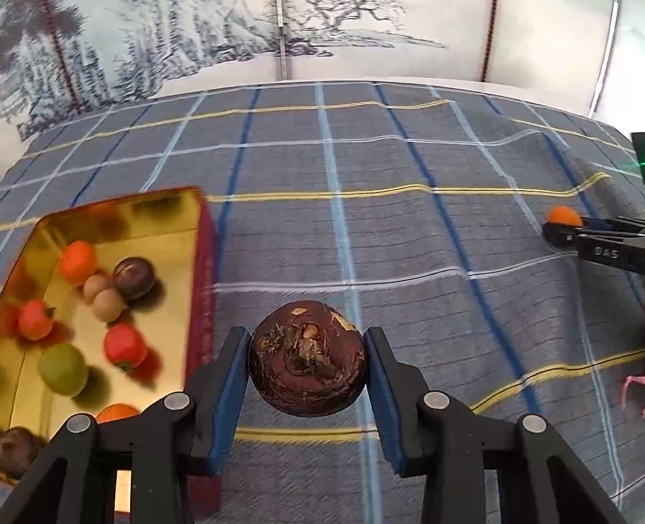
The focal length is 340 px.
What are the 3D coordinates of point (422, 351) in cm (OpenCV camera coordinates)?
(6.7, 5.9, 21.5)

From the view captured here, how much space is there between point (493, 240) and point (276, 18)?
2.020 feet

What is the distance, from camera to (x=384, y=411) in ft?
0.270

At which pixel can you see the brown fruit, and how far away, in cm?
(309,359), 9.4 cm

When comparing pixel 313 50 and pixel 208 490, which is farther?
pixel 313 50

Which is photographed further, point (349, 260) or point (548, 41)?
point (548, 41)

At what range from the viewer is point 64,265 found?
226mm

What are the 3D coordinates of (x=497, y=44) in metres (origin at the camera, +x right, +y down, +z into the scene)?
(0.434, -0.521, 0.625)

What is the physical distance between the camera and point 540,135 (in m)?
0.378

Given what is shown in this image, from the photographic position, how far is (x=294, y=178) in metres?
0.343

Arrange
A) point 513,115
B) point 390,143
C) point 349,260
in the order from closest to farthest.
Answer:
point 349,260 → point 390,143 → point 513,115

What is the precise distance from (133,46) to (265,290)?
64.7cm

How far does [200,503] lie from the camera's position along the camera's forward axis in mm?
127

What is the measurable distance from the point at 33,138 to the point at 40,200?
0.461 metres

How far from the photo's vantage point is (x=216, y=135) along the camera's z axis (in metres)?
0.415

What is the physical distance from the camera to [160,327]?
0.225 m

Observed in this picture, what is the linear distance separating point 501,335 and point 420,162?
0.225 m

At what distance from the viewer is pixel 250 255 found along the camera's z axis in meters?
0.273
